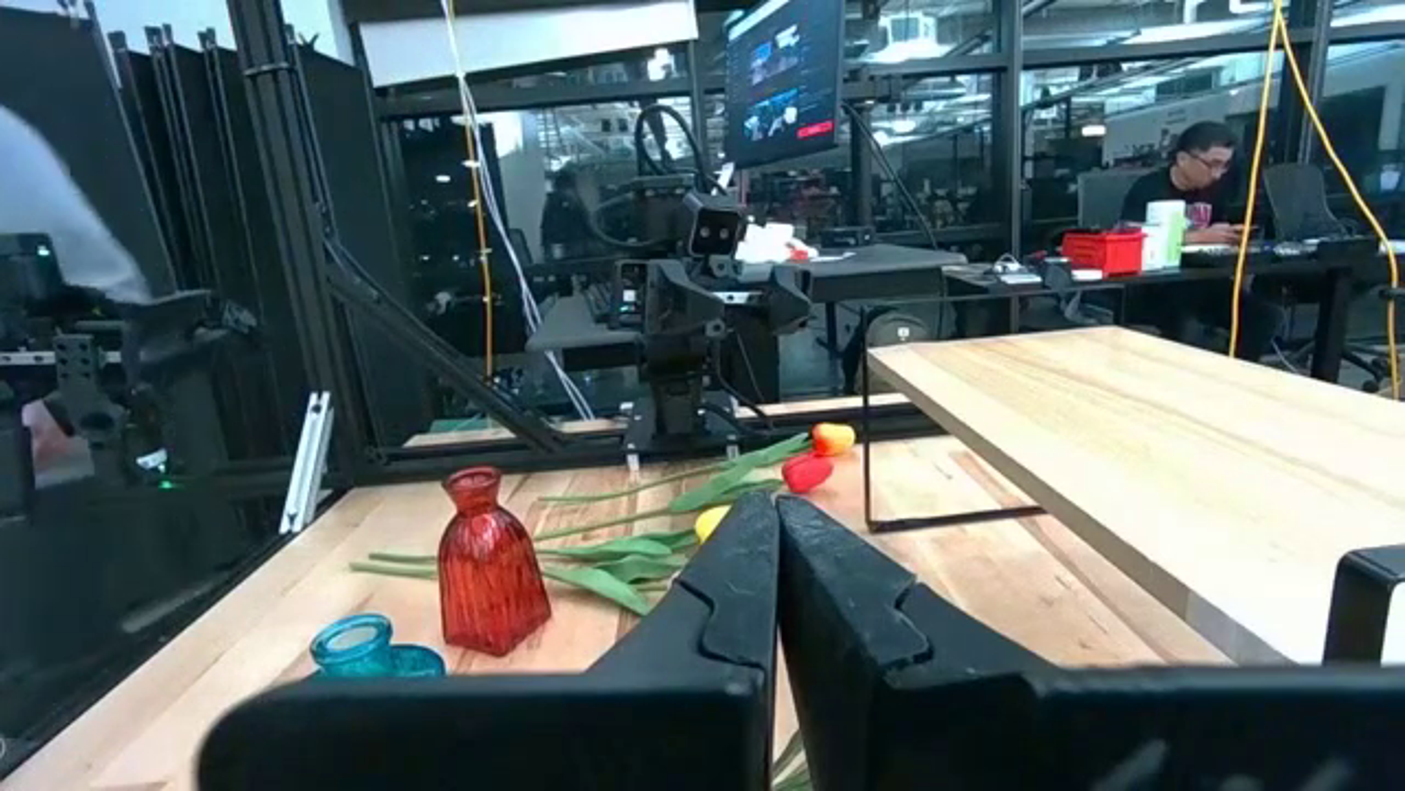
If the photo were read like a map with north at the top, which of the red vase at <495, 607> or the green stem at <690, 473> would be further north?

The green stem

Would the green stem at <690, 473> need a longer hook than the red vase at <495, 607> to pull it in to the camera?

Yes

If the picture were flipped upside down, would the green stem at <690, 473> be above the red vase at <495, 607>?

No

